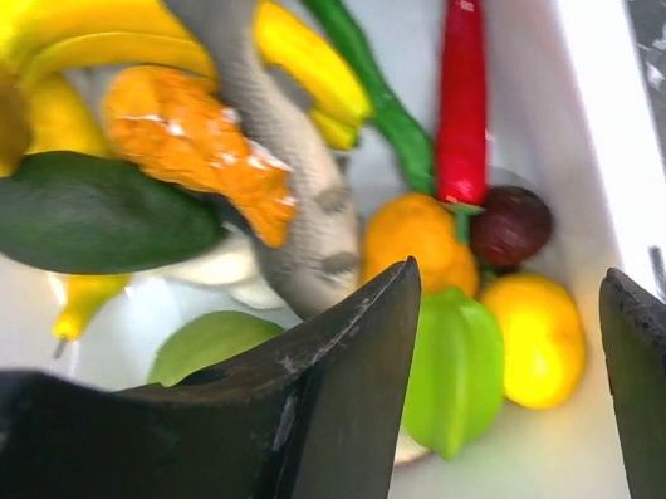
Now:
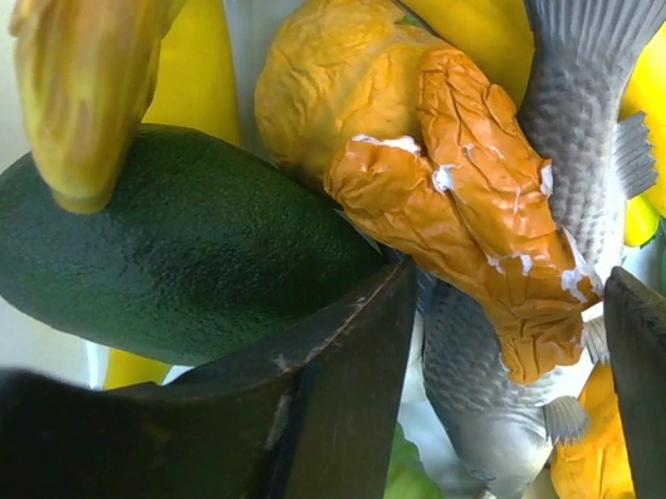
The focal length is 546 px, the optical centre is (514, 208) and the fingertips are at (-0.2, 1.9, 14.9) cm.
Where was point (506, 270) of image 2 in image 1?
[223, 166]
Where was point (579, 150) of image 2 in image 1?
[249, 93]
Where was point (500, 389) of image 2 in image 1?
[291, 254]
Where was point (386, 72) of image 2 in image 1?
[146, 93]
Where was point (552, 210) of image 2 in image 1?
[245, 130]
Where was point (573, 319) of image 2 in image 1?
[271, 184]
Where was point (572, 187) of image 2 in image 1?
[259, 115]
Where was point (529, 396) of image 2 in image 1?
[309, 252]
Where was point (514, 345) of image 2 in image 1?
[248, 211]
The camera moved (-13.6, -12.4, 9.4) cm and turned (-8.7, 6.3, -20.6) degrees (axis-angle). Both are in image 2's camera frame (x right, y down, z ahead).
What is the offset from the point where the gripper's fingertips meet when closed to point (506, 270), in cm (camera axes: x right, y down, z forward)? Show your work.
Match in image 1: (223, 166)
Lens distortion: small
Corrected for the turn = (223, 166) rotated by (8.7, -6.3, 20.6) degrees = (182, -47)
Disparity in x = 182 - 506 = -324 px
Pixels from centre = 182 - 514 = -332 px
Depth = (focal length · move right - pixels from centre · move ahead) / disparity = (546 · (-13.6) - (-332) · 9.4) / (-324) = (-7425.6 - (-3120.8)) / (-324) = -4304.8 / (-324) = 13.3 cm
Right of the camera = (x - centre x) · depth / focal length = (506 - 514) · 13.3 / 546 = -0.2 cm
Down from the camera = (y - centre y) · depth / focal length = (270 - 208) · 13.3 / 546 = 1.5 cm
Offset = (right, down, depth) - fingertips = (-0.2, 1.5, 13.3) - (-0.2, 1.9, 14.9) = (0.0, -0.4, -1.6) cm
If I closed now, would that point be between the fingertips? maybe
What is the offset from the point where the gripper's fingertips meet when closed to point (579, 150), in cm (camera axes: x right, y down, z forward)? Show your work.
Match in image 1: (249, 93)
Lens distortion: small
Corrected for the turn = (249, 93) rotated by (8.7, -6.3, 20.6) degrees = (234, -116)
Disparity in x = 234 - 579 = -345 px
Pixels from centre = 234 - 514 = -280 px
Depth = (focal length · move right - pixels from centre · move ahead) / disparity = (546 · (-13.6) - (-280) · 9.4) / (-345) = (-7425.6 - (-2632)) / (-345) = -4793.6 / (-345) = 13.9 cm
Right of the camera = (x - centre x) · depth / focal length = (579 - 514) · 13.9 / 546 = 1.7 cm
Down from the camera = (y - centre y) · depth / focal length = (150 - 208) · 13.9 / 546 = -1.5 cm
Offset = (right, down, depth) - fingertips = (1.7, -1.5, 13.9) - (-0.2, 1.9, 14.9) = (1.9, -3.4, -1.0) cm
If I closed now, would that point be between the fingertips? no
